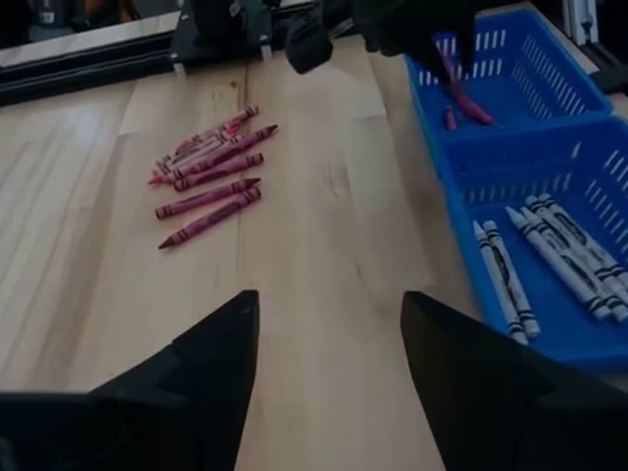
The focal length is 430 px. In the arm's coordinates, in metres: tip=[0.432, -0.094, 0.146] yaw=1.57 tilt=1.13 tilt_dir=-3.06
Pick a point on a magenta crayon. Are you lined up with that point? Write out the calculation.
Magenta crayon: pixel (247, 196)
Spot straight below the gripper: below the picture
Error right in the picture ≈ -0.071 m
Error up in the picture ≈ 0.203 m
Picture right, in the arm's axes = (cos(yaw), sin(yaw)) = (cos(1.57), sin(1.57)) = (0.001, 1.000)
Picture up, in the arm's axes = (-sin(yaw), cos(yaw)) = (-1.000, 0.001)
Move = error right × picture right + error up × picture up = -0.071 × (0.001, 1.000) + 0.203 × (-1.000, 0.001) = (-0.203, -0.071) m
New position = tip + move = (0.432, -0.094) + (-0.203, -0.071) = (0.229, -0.165) m
Length of the move = √((-0.203)² + (-0.071)²) = 0.215 m
Lined up (within 0.02 m)? 0.215 ≥ 0.02, so no
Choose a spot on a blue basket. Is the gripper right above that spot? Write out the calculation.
Blue basket: pixel (585, 161)
Spot straight below the gripper: below the picture
Error right in the picture ≈ 0.165 m
Error up in the picture ≈ 0.165 m
Picture right, in the arm's axes = (cos(yaw), sin(yaw)) = (cos(1.57), sin(1.57)) = (0.001, 1.000)
Picture up, in the arm's axes = (-sin(yaw), cos(yaw)) = (-1.000, 0.001)
Move = error right × picture right + error up × picture up = 0.165 × (0.001, 1.000) + 0.165 × (-1.000, 0.001) = (-0.165, 0.165) m
New position = tip + move = (0.432, -0.094) + (-0.165, 0.165) = (0.267, 0.071) m
Length of the move = √((-0.165)² + 0.165²) = 0.233 m
Lined up (within 0.02 m)? 0.233 ≥ 0.02, so no
